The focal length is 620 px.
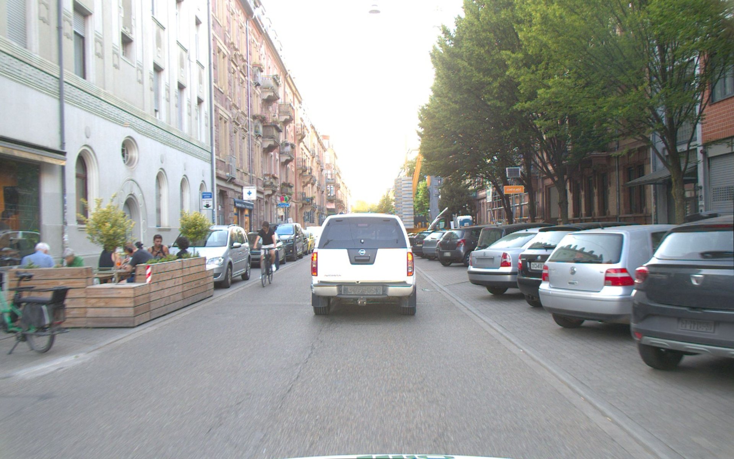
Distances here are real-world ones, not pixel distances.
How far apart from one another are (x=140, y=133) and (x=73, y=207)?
5614 millimetres

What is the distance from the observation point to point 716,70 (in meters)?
17.0

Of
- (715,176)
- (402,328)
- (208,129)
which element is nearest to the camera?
(402,328)

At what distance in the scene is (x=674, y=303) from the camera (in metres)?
5.82

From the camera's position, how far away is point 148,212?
21652mm

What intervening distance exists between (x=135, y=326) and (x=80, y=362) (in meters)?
2.64

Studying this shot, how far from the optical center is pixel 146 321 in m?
10.0

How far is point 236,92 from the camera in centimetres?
3752

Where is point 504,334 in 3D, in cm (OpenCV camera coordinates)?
(192, 151, 897)

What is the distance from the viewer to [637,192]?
1112 inches

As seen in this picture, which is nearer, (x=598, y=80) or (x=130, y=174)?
(x=598, y=80)

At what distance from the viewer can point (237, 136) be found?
123 feet

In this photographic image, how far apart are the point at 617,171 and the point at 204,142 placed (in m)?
20.1

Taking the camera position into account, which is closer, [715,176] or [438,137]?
[715,176]

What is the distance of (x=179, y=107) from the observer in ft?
84.7

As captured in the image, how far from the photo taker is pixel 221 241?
17437mm

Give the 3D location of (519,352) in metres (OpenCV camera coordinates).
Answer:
(1.80, 1.49, 7.59)

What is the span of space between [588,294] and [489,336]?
4.91 feet

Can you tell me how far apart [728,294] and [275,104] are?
50067 millimetres

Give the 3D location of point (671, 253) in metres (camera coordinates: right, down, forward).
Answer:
(2.90, 0.26, 6.01)

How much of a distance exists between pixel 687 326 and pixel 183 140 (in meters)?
23.5

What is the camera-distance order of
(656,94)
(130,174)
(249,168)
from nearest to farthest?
(656,94) → (130,174) → (249,168)
